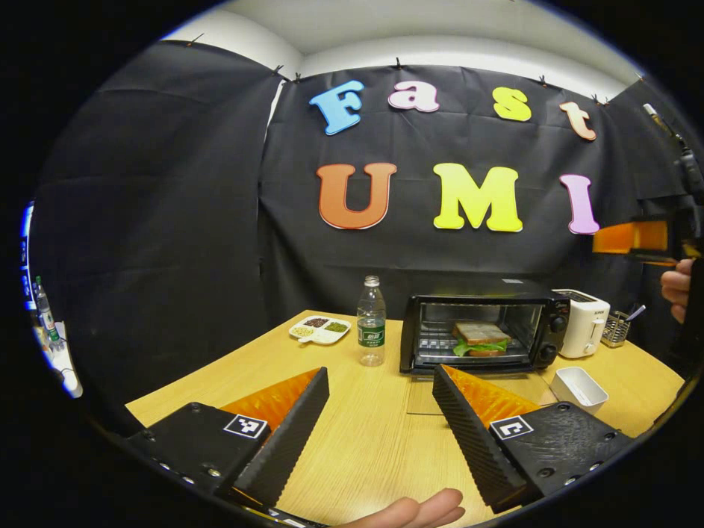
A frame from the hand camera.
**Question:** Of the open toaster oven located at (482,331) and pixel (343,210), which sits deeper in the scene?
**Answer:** Pixel (343,210) is the farther one.

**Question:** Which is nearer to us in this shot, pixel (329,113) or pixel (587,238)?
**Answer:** Pixel (587,238) is closest.

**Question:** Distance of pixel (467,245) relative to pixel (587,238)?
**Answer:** ~534 millimeters

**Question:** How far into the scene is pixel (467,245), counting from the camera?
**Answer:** Close to 795 millimeters.

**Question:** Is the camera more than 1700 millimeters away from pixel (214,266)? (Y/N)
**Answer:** N

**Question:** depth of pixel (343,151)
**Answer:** Maybe 866 millimeters.

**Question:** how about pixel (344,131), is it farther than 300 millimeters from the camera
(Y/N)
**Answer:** Y

